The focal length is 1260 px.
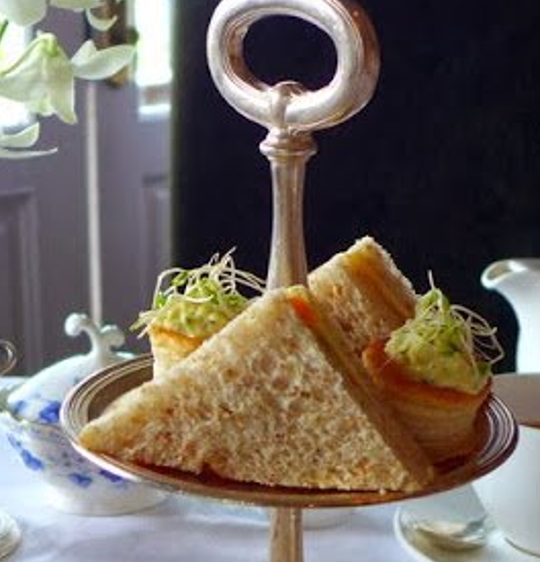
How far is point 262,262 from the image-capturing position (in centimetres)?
154

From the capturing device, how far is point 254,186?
152cm

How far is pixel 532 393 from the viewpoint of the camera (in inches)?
33.4

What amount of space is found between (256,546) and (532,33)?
99 cm

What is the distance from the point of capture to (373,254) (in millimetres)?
605

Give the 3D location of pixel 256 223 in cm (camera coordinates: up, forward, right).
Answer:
(7, 153, -2)

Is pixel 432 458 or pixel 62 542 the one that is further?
pixel 62 542

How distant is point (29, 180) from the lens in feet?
7.13

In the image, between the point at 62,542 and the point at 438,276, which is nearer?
the point at 62,542

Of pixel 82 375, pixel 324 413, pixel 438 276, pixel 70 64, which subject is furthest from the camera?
pixel 438 276

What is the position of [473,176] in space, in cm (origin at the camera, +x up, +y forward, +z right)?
(13, 164, 26)

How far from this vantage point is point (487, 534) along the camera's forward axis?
84 centimetres

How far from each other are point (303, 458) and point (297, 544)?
96mm

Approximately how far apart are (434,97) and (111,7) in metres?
0.72

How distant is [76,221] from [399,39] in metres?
0.87

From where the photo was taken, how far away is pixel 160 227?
242cm

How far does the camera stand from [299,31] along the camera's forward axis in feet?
4.94

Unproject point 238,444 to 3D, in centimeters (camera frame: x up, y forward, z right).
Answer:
(-7, 51, -1)

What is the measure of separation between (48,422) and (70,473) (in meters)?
0.04

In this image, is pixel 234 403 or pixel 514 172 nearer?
pixel 234 403

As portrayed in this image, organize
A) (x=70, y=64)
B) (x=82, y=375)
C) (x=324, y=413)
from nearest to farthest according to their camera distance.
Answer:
(x=324, y=413) → (x=70, y=64) → (x=82, y=375)

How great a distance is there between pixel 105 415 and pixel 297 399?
0.27 ft

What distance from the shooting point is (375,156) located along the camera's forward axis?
5.24 feet
